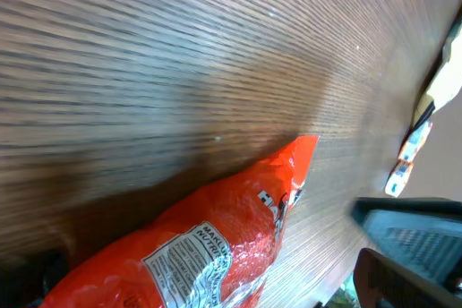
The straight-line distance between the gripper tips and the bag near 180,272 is 1 centimeter.
